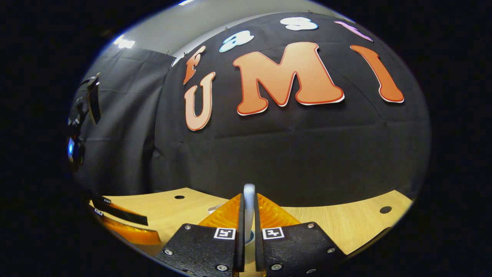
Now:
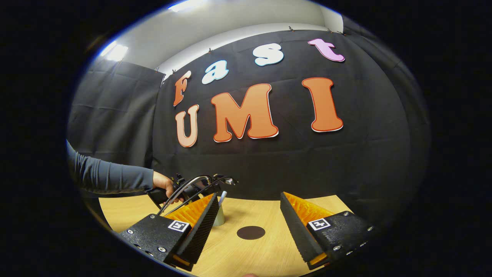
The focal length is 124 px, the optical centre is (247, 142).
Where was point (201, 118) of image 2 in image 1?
[219, 87]
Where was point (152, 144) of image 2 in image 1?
[154, 131]
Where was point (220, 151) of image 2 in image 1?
[248, 130]
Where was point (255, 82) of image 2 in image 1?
[294, 41]
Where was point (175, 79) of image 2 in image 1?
[187, 59]
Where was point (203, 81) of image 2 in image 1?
[222, 50]
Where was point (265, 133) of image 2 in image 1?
[325, 97]
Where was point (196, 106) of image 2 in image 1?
[212, 74]
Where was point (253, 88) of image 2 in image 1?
[293, 45]
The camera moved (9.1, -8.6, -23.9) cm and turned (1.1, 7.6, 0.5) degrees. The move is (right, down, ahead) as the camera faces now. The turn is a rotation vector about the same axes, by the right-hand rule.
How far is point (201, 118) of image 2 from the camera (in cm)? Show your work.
In image 1: (219, 87)
Lens distortion: too large to triangulate
Depth by eye ≈ 68.1 cm
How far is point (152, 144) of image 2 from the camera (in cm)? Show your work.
In image 1: (154, 131)
Lens distortion: too large to triangulate
Depth by eye ≈ 80.7 cm
